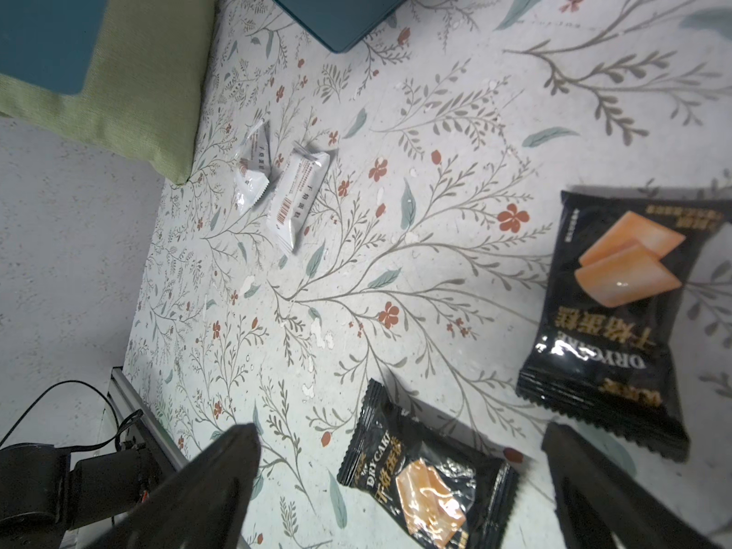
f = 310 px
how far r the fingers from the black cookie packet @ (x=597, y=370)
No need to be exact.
7 cm

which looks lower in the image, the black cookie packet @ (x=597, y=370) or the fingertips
the fingertips

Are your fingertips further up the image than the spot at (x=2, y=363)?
no

